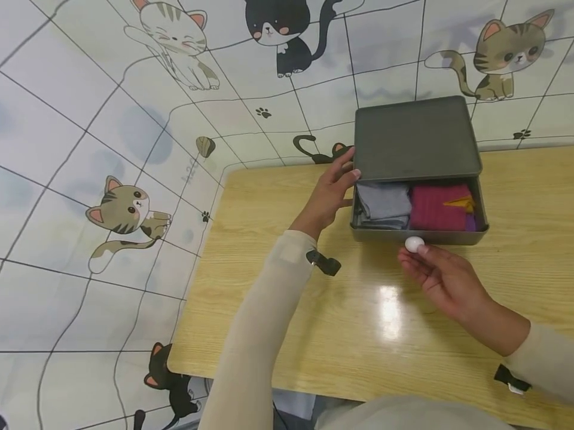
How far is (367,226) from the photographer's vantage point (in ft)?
1.584

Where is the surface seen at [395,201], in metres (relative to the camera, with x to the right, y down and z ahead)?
(0.184, -0.026, 0.470)

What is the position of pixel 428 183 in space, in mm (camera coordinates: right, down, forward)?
(233, -58, 450)

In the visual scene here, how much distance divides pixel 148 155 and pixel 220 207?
0.824 feet

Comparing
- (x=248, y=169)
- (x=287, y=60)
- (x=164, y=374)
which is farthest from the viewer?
(x=248, y=169)

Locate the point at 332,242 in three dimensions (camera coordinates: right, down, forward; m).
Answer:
(0.106, 0.070, 0.644)

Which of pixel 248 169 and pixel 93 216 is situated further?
pixel 248 169

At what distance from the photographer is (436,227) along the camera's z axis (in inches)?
16.60

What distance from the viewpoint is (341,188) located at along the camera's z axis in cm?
45.9

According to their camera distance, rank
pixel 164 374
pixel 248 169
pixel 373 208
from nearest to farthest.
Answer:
pixel 373 208 → pixel 164 374 → pixel 248 169

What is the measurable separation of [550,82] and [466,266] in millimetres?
440

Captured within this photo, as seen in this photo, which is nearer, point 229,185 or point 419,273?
point 419,273

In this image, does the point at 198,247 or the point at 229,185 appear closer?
the point at 198,247

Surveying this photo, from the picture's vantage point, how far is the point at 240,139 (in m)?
0.745

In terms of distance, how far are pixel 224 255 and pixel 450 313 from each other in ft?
1.712

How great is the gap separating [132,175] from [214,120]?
0.787ft

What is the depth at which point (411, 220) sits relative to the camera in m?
0.451

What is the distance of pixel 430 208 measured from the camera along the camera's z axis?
43.5cm

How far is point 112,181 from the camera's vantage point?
52.5cm

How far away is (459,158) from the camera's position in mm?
439

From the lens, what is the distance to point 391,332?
52.4cm

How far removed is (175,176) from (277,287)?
1.341ft

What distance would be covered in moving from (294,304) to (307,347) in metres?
0.192
